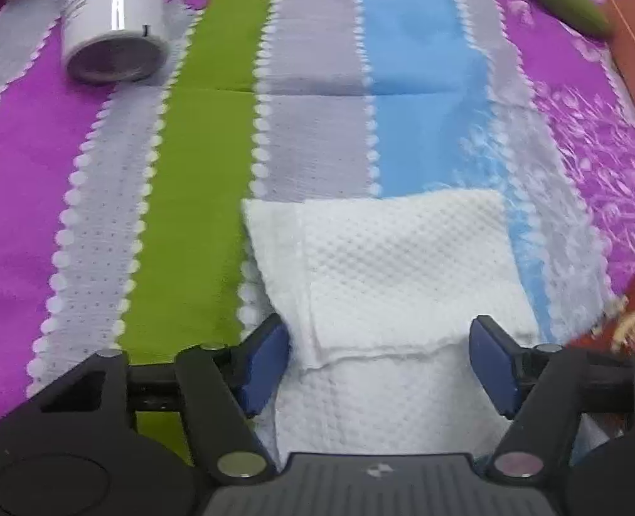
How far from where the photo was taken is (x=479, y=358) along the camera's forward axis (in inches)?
5.04

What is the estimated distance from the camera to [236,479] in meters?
0.060

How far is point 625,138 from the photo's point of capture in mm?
248

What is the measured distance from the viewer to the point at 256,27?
257 millimetres

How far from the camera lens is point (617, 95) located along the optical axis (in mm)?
273

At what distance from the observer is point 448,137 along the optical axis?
0.227 m

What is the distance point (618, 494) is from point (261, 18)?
290mm

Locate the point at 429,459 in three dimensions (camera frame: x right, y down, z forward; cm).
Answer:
(1.5, 2.9, 6.1)

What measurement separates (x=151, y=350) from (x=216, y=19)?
0.673 ft

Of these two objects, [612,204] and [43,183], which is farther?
[612,204]

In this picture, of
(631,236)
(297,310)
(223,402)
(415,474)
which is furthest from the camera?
(631,236)

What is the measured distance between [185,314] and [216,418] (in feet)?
0.318

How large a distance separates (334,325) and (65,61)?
0.182m

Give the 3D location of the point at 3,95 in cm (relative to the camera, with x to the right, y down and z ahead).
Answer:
(-17.4, -8.1, 20.2)

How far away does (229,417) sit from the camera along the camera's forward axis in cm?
7.5

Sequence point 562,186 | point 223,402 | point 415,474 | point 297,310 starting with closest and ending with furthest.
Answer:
1. point 415,474
2. point 223,402
3. point 297,310
4. point 562,186

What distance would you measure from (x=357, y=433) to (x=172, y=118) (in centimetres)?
16.0

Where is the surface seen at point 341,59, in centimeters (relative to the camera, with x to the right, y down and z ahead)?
(1.1, -11.0, 24.6)

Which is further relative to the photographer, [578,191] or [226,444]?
[578,191]

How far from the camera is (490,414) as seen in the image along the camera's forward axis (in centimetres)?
15.7

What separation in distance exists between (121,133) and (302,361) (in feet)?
0.436

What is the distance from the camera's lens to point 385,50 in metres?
0.255
